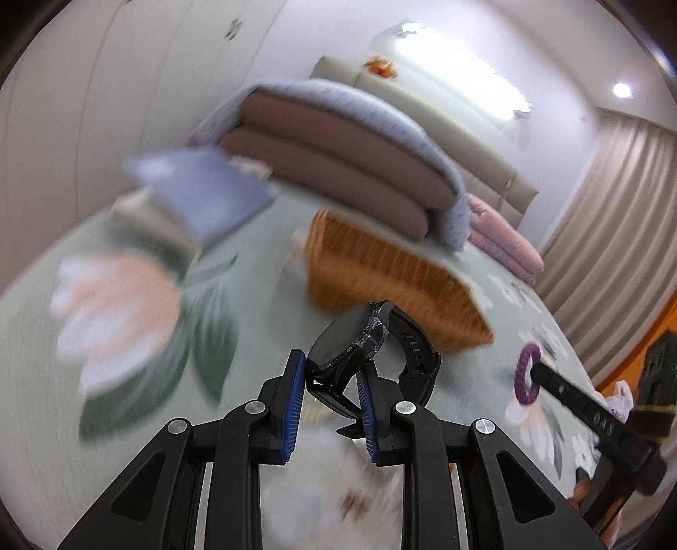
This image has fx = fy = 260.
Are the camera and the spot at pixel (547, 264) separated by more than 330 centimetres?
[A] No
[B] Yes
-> [A]
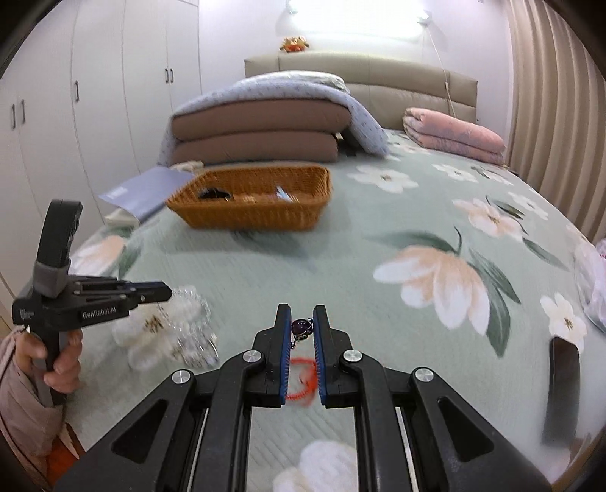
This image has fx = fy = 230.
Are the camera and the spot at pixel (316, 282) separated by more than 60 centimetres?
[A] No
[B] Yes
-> [A]
